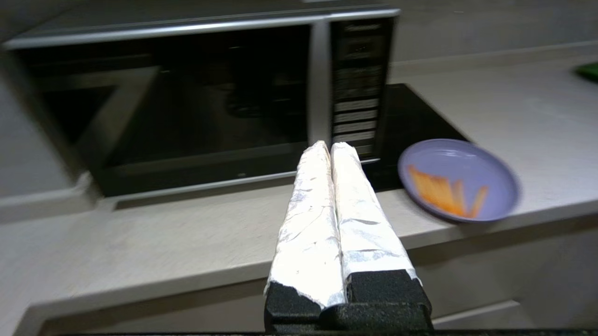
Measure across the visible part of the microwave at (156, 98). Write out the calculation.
True size ≈ 48.1 cm
Edges: (35, 98), (383, 98)
Apparent size = 383 − 35 = 348 px
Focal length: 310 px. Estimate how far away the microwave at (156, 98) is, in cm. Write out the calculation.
Depth = focal length × true size / apparent size = 310 × 48.1 / 348 = 42.8 cm
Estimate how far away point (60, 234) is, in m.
0.486
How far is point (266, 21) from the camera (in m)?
0.385
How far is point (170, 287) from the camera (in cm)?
42.5
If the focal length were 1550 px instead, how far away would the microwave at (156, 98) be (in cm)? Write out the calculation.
Depth = focal length × true size / apparent size = 1550 × 48.1 / 348 = 214.2 cm
